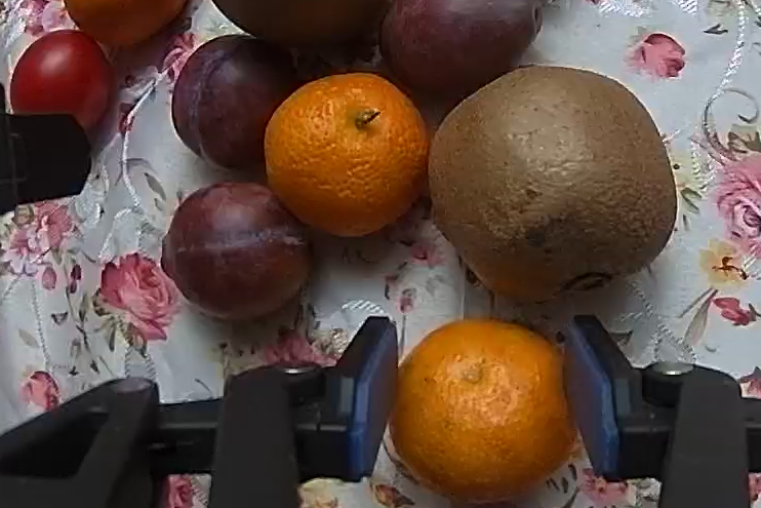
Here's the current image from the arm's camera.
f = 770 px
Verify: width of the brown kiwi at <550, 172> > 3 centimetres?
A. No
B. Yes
B. Yes

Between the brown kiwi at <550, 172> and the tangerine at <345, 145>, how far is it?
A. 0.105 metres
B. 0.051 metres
B. 0.051 metres

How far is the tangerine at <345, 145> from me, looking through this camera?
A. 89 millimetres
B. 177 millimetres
B. 177 millimetres

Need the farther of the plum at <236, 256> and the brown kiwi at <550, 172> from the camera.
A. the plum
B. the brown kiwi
A. the plum

